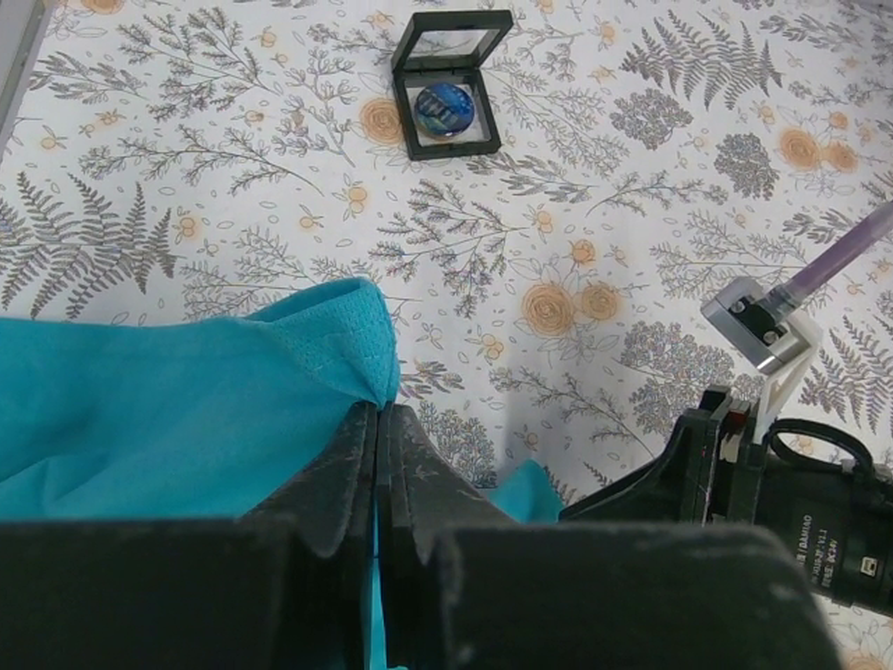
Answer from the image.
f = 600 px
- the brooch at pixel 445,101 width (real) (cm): 4.7
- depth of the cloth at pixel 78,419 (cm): 33.8
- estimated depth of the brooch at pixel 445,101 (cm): 43.7
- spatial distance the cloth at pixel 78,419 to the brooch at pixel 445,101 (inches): 12.7
